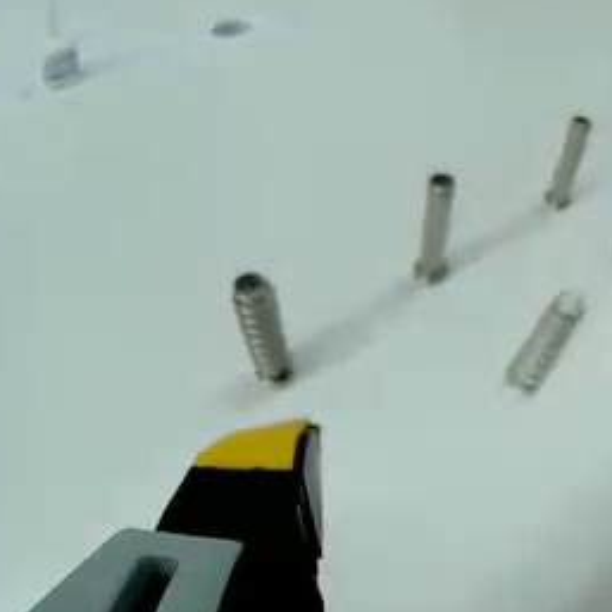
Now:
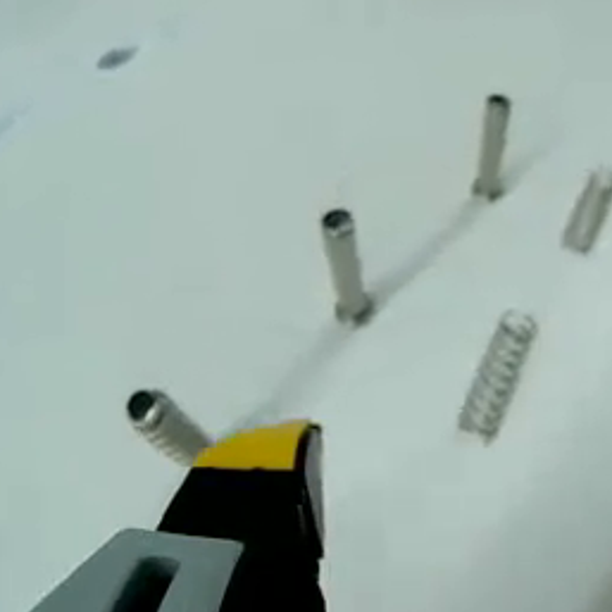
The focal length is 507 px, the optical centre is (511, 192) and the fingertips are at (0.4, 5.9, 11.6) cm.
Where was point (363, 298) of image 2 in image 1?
[440, 262]
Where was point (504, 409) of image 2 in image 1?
[547, 370]
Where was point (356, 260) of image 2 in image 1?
[446, 223]
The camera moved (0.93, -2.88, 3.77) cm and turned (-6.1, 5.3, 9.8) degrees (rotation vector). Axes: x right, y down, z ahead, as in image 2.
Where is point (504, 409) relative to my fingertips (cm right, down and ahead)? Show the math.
In image 1: (547, 370)
Lens distortion: significant, but it mostly cancels in the depth
Without the rotation = (547, 370) rotated by (6.1, -5.3, -9.8) degrees = (524, 306)
Disparity in y = 306 − 409 = -103 px
Pixels from centre = 306 − 192 = 114 px
Depth = (focal length × move down − pixels from centre × move ahead) / disparity = (507 × (-2.88) − 114 × 3.77) / (-103) = (-1460.16 − 429.78) / (-103) = -1889.94 / (-103) = 18.3 cm
Right of the camera ≈ -0.3 cm
Down from the camera ≈ 8.4 cm
From the fingertips = (right, down, depth) − fingertips = (-0.3, 8.4, 18.3) − (0.4, 5.9, 11.6) = (-0.7, 2.5, 6.7) cm
If I closed now, would that point be between the fingertips? no
